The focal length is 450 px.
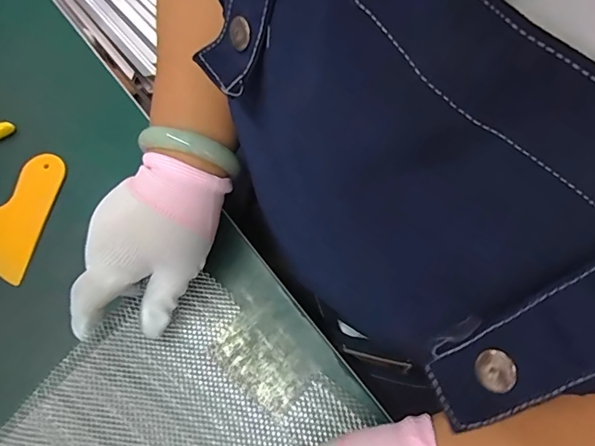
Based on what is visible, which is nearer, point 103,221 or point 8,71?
point 103,221

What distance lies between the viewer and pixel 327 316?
0.39 metres

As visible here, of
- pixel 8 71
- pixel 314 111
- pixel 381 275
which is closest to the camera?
pixel 314 111

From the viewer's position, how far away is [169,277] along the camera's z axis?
31.0 centimetres

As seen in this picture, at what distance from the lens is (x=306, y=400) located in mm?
314

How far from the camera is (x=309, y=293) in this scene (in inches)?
15.25

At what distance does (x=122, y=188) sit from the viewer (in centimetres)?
32.6

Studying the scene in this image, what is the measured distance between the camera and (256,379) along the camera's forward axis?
325mm

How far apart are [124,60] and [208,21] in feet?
1.13

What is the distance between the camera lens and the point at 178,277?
1.027ft

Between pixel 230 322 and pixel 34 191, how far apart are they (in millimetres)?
207

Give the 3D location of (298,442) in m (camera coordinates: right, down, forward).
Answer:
(0.002, 0.152, 0.304)

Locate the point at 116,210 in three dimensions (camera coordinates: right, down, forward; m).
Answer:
(-0.122, -0.008, 0.316)

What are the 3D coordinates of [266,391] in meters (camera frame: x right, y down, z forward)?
(-0.022, 0.122, 0.321)

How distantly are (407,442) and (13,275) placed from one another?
0.32m

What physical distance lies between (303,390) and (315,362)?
0.02 m

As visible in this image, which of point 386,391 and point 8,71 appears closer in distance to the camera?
point 386,391

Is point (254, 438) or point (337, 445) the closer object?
point (337, 445)

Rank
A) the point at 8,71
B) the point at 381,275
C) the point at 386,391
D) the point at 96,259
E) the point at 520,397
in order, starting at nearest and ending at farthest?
the point at 520,397 → the point at 381,275 → the point at 96,259 → the point at 386,391 → the point at 8,71

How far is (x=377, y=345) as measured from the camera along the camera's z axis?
0.36 metres

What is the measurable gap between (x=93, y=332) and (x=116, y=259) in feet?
0.23

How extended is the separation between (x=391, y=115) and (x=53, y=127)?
470 mm

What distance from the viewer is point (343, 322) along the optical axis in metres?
0.39
